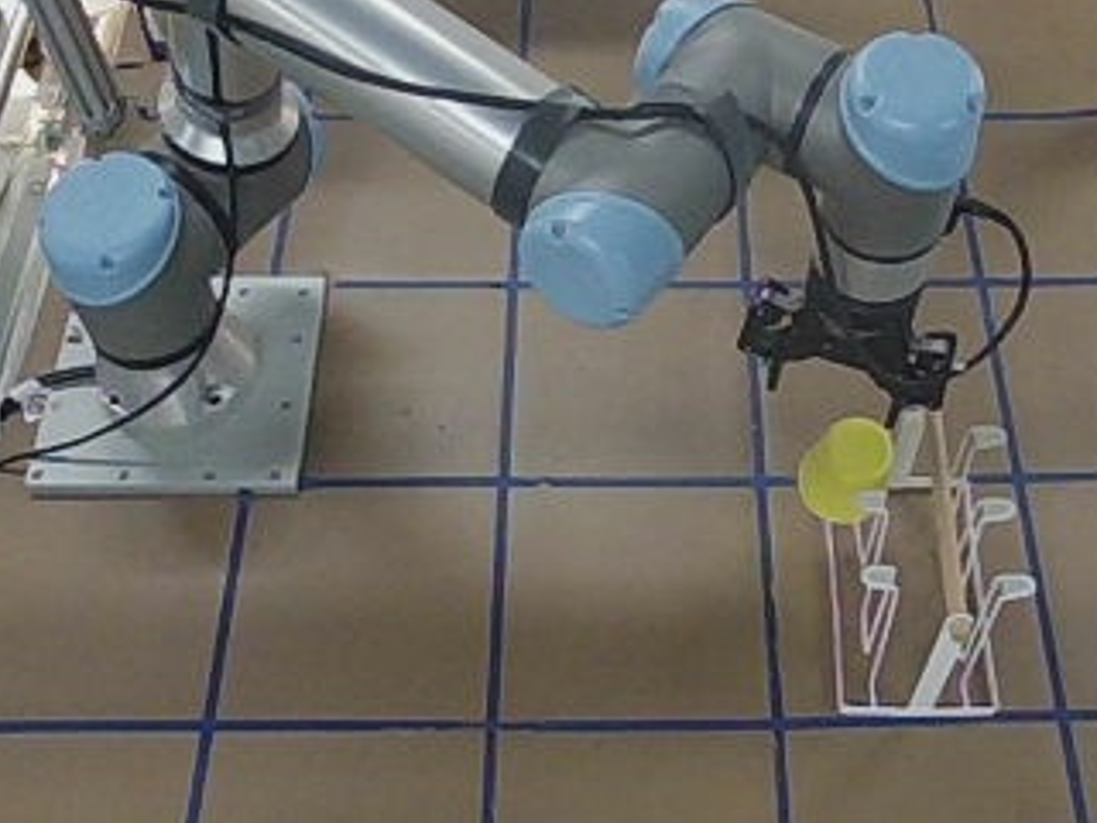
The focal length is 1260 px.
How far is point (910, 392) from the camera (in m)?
0.895
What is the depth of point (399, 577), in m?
1.137
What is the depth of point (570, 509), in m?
1.160
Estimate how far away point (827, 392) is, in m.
1.232
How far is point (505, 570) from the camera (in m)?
1.136
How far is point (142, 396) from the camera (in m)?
1.149
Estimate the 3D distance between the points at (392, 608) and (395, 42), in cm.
56.7
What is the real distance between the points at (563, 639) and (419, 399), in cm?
29.5
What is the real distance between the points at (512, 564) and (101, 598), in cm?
36.5
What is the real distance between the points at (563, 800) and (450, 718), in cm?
12.1
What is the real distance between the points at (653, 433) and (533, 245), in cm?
57.1
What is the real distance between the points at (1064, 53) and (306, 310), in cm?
91.5
